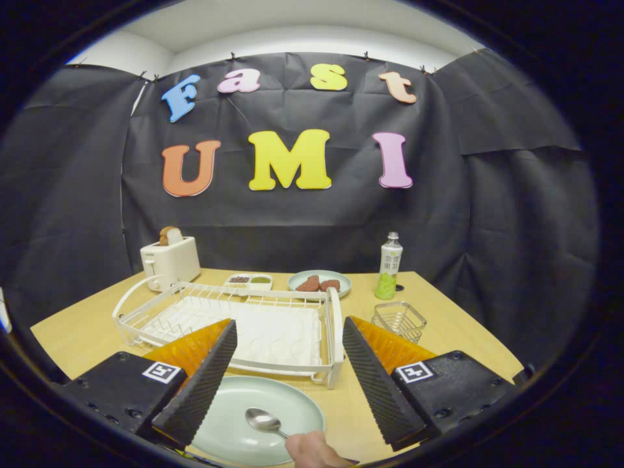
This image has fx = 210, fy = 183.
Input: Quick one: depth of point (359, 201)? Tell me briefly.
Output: The camera's distance to point (359, 201) comes out to 86.4 cm.
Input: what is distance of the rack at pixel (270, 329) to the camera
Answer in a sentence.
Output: The rack at pixel (270, 329) is at a depth of 38.9 cm.
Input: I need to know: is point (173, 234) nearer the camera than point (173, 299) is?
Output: no
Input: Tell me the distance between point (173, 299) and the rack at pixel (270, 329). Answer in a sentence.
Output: In the real scene, point (173, 299) and the rack at pixel (270, 329) are separated by 31.1 cm, point to point.
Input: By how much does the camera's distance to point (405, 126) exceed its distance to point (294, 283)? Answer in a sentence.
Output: From the viewpoint, point (405, 126) is farther than point (294, 283) by approximately 13.6 cm.
